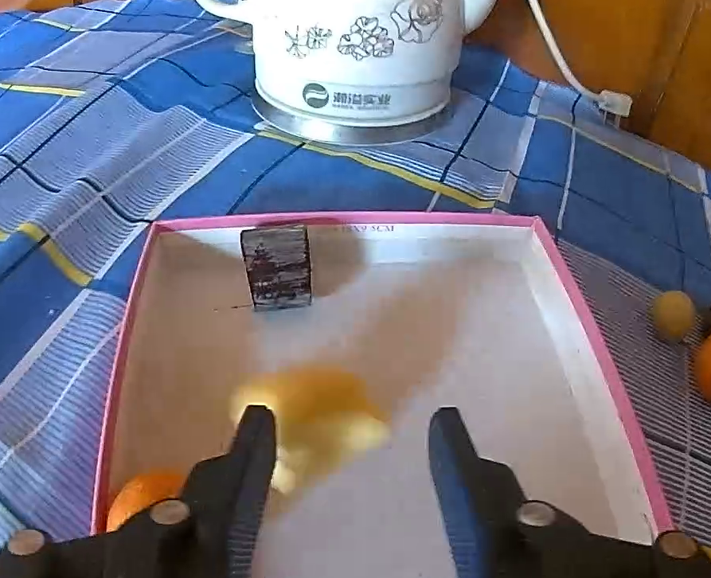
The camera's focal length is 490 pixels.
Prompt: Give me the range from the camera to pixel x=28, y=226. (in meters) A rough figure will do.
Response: 0.22 meters

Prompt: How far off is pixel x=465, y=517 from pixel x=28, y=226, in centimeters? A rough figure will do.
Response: 25 centimeters

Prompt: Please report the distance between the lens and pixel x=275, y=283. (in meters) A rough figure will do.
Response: 0.20 meters

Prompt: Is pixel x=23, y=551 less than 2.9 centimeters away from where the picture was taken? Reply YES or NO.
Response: NO

